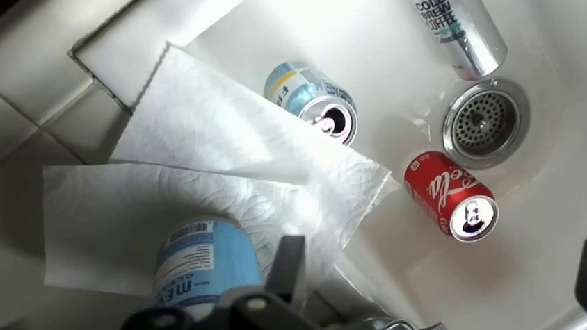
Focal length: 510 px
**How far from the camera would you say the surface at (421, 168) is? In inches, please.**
23.2

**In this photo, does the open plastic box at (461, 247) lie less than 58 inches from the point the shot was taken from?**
No open plastic box in view.

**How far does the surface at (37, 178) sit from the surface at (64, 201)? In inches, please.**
0.8

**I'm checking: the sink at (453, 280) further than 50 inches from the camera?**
No.

